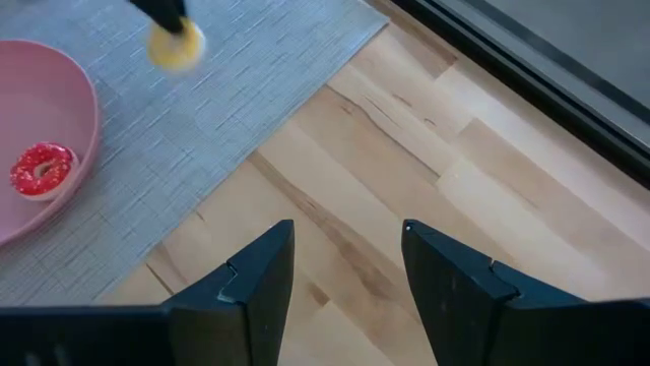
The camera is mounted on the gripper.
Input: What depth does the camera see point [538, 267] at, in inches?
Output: 10.9
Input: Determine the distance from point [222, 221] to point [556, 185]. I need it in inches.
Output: 12.0
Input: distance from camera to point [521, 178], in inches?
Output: 12.0
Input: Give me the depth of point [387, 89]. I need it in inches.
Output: 13.1
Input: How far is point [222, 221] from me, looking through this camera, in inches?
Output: 11.0
